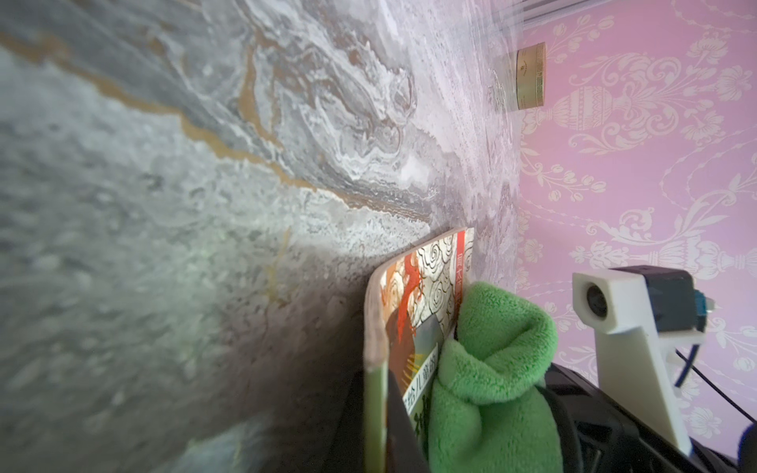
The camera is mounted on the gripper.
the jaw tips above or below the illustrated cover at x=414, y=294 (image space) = below
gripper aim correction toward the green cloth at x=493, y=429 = right: 59 mm / down: 54 mm
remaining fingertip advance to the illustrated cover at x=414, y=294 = 46 mm
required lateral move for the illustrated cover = right
